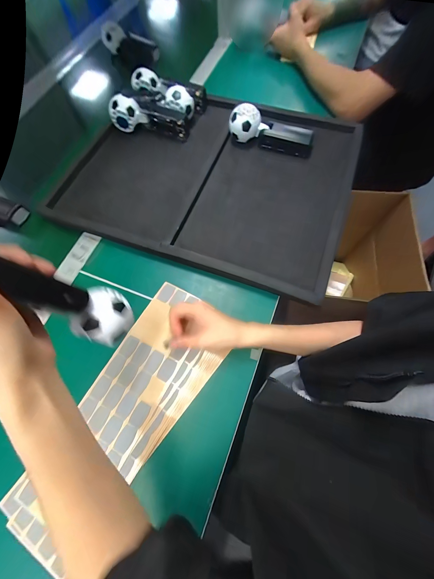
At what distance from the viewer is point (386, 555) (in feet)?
0.36

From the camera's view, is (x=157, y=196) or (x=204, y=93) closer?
(x=157, y=196)

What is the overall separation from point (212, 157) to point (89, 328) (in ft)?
1.39

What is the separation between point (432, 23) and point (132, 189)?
1.763 ft

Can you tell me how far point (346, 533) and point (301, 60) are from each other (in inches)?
31.31

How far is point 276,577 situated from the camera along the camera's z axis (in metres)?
0.12

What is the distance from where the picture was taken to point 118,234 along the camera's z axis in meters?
0.40

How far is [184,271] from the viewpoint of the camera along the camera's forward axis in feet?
1.32

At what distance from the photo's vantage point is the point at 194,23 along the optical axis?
0.77 metres

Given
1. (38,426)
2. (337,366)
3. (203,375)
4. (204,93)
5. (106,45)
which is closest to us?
(38,426)

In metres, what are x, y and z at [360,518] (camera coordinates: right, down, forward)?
(0.080, 0.128, 0.126)

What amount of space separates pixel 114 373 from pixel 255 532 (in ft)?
0.84

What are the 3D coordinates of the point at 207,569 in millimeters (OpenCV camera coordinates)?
(-6, 185, 149)

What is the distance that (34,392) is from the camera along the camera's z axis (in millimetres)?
169

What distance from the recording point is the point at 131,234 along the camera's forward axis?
40.0 centimetres

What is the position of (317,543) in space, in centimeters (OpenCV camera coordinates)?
(5.6, 14.1, 12.5)

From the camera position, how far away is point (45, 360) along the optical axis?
185 millimetres

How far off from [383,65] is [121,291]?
62.8 centimetres

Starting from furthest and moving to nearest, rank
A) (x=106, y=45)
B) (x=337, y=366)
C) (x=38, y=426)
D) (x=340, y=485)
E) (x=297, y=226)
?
(x=106, y=45) > (x=297, y=226) > (x=337, y=366) > (x=38, y=426) > (x=340, y=485)

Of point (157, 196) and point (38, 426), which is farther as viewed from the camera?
point (157, 196)

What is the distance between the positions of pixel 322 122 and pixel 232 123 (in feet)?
0.64

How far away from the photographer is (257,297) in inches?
15.15

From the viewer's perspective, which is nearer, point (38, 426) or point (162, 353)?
point (38, 426)
